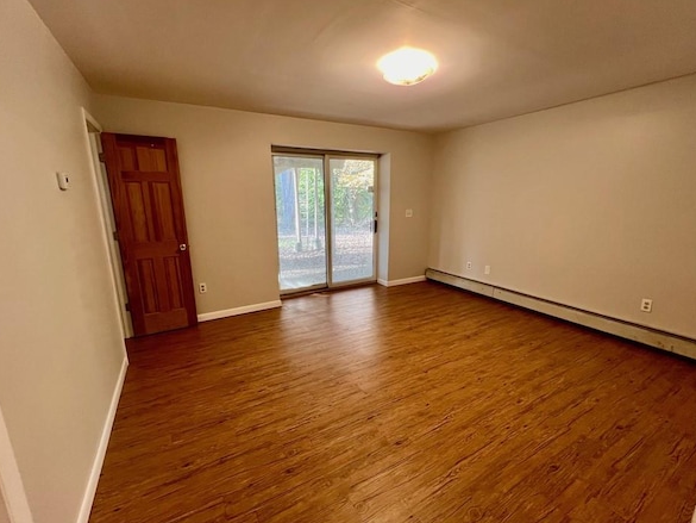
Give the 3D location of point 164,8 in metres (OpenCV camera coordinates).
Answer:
(-0.93, -1.28, 1.56)

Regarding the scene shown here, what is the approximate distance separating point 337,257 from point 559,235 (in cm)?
290

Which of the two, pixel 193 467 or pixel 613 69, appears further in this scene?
pixel 613 69

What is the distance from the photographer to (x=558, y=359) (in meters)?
2.68

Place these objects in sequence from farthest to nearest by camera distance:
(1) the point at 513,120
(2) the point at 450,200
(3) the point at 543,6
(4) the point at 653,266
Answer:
(2) the point at 450,200 > (1) the point at 513,120 > (4) the point at 653,266 > (3) the point at 543,6

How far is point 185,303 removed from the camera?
334cm

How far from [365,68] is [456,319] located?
2.73m

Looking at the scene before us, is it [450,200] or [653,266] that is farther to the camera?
[450,200]

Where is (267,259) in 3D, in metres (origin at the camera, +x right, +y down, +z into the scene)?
(-1.03, -0.02, 3.87)

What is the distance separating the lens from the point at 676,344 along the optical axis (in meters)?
2.63

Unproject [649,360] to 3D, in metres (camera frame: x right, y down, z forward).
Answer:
(2.63, 0.87, 2.64)

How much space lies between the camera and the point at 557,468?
5.27ft

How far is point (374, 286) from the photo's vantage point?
497cm

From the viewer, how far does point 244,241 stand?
3678 millimetres

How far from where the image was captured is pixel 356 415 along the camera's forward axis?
6.65ft

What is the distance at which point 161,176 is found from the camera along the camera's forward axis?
3046 millimetres

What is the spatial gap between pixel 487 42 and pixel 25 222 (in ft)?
8.29

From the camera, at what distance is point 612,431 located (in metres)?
1.85

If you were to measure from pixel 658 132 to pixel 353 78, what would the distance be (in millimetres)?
2662

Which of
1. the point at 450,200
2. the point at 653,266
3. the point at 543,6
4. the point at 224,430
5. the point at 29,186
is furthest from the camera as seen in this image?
the point at 450,200

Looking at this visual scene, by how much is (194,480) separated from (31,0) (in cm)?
245

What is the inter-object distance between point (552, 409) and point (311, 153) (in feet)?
12.5
